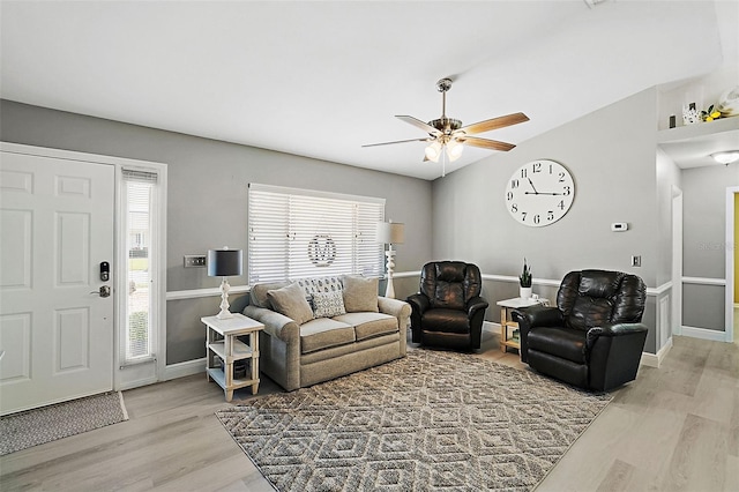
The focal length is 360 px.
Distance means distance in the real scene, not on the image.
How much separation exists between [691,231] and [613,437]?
4.23 meters

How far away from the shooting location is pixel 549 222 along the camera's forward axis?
4812 millimetres

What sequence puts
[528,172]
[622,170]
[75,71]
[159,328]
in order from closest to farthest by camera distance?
[75,71] < [159,328] < [622,170] < [528,172]

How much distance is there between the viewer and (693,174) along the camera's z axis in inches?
203

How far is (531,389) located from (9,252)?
4581mm

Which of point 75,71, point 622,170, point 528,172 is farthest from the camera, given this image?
point 528,172

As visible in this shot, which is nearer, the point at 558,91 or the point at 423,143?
the point at 558,91

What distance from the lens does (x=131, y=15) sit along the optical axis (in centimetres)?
211

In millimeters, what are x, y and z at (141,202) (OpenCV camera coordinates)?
(-2212, -420, 3453)

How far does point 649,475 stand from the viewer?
2.15 m

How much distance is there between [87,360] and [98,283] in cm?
69

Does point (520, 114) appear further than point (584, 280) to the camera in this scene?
No

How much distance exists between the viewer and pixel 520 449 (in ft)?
7.87

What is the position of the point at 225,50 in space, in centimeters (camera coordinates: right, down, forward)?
(-101, -137, 250)

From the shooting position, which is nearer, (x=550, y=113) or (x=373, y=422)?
(x=373, y=422)

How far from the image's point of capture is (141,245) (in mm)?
3443

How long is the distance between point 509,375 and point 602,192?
2533mm

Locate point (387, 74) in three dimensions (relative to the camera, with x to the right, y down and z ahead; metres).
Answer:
(0.15, -1.46, 3.04)

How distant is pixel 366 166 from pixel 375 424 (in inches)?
142

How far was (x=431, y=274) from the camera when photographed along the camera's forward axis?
5062 millimetres

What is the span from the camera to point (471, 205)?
5691 millimetres

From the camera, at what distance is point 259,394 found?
325 centimetres

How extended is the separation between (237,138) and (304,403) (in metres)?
2.80
